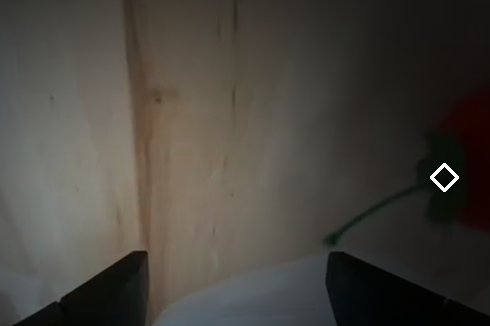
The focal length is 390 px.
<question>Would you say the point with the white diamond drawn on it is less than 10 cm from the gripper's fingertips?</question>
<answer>yes</answer>
